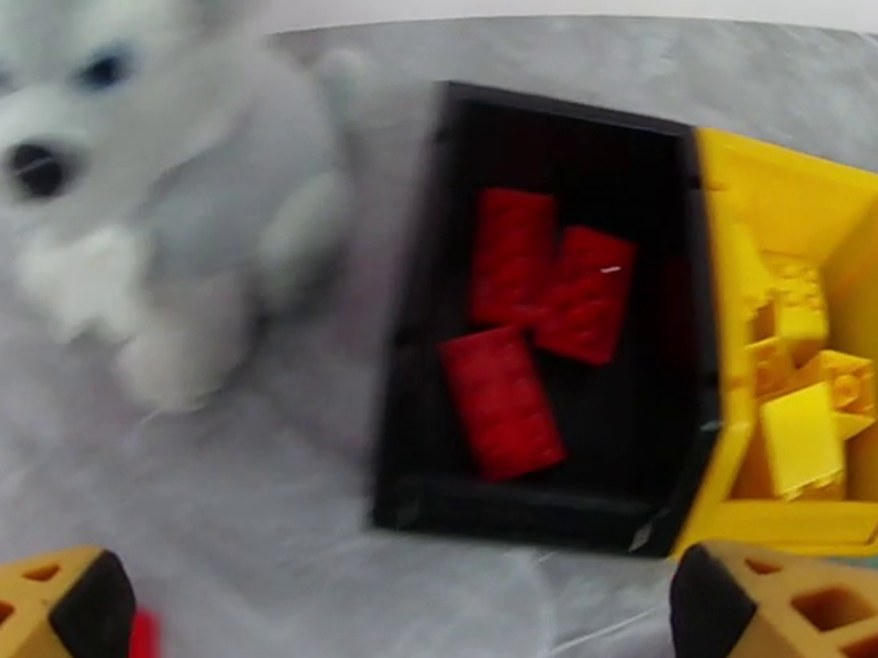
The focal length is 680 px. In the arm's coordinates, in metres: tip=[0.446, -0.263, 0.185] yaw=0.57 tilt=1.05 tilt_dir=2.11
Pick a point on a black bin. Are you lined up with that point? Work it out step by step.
Black bin: pixel (504, 511)
Where the gripper would land if lowered vertically: (388, 619)
Gap right in the picture: about 0.041 m
Gap up in the picture: about 0.038 m
Picture right, in the arm's axes = (cos(yaw), sin(yaw)) = (cos(0.57), sin(0.57)) = (0.842, 0.540)
Picture up, in the arm's axes = (-sin(yaw), cos(yaw)) = (-0.540, 0.842)
Move = gap right * picture right + gap up * picture up = 0.041 * (0.842, 0.540) + 0.038 * (-0.540, 0.842) = (0.014, 0.054) m
New position = tip + move = (0.446, -0.263) + (0.014, 0.054) = (0.460, -0.209) m
Distance to move = sqrt(0.014^2 + 0.054^2) = 0.056 m
Lined up (within 0.02 m)? 0.056 >= 0.02, so no
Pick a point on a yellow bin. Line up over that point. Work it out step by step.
Yellow bin: pixel (792, 527)
Where the gripper would land if lowered vertically: (388, 619)
Gap right in the picture: about 0.162 m
Gap up in the picture: about 0.017 m
Picture right, in the arm's axes = (cos(yaw), sin(yaw)) = (cos(0.57), sin(0.57)) = (0.842, 0.540)
Picture up, in the arm's axes = (-sin(yaw), cos(yaw)) = (-0.540, 0.842)
Move = gap right * picture right + gap up * picture up = 0.162 * (0.842, 0.540) + 0.017 * (-0.540, 0.842) = (0.127, 0.102) m
New position = tip + move = (0.446, -0.263) + (0.127, 0.102) = (0.573, -0.161) m
Distance to move = sqrt(0.127^2 + 0.102^2) = 0.163 m
Lined up to begin with (within 0.02 m)? 0.163 >= 0.02, so no
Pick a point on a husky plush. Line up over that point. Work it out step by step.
Husky plush: pixel (135, 122)
Where the gripper would land if lowered vertically: (388, 619)
Gap right in the picture: about -0.071 m
Gap up in the picture: about 0.110 m
Picture right, in the arm's axes = (cos(yaw), sin(yaw)) = (cos(0.57), sin(0.57)) = (0.842, 0.540)
Picture up, in the arm's axes = (-sin(yaw), cos(yaw)) = (-0.540, 0.842)
Move = gap right * picture right + gap up * picture up = -0.071 * (0.842, 0.540) + 0.110 * (-0.540, 0.842) = (-0.119, 0.054) m
New position = tip + move = (0.446, -0.263) + (-0.119, 0.054) = (0.327, -0.209) m
Distance to move = sqrt((-0.119)^2 + 0.054^2) = 0.131 m
Lined up to begin with (within 0.02 m)? 0.131 >= 0.02, so no
